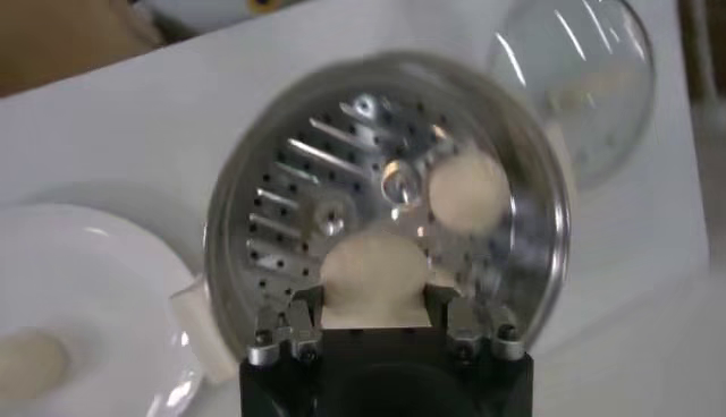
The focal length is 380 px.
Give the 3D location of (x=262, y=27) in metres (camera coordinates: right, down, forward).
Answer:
(-0.124, -0.219, 0.443)

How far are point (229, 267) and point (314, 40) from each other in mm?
301

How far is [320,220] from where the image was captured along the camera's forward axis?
0.34m

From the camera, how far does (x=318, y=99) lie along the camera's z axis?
312 millimetres

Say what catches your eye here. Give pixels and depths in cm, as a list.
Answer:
- held bun [374, 270]: 23.6 cm
- perforated tray [330, 216]: 34.3 cm

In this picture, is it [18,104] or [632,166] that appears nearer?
[18,104]

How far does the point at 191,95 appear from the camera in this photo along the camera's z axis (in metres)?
0.44

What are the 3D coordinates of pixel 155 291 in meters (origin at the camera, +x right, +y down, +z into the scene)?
(-0.256, 0.096, 0.453)

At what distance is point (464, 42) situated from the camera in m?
0.50

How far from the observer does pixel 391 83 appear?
326 mm

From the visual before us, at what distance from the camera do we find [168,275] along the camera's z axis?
17.63 inches

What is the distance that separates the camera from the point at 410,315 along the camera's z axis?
0.765 ft

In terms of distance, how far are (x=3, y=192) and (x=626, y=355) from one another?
877 mm

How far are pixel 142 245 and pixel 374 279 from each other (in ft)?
1.09

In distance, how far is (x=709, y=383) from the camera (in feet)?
1.99

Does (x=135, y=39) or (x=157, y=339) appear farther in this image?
(x=135, y=39)

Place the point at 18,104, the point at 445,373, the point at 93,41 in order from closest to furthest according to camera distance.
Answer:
the point at 445,373, the point at 18,104, the point at 93,41

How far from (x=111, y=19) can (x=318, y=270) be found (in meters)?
1.03
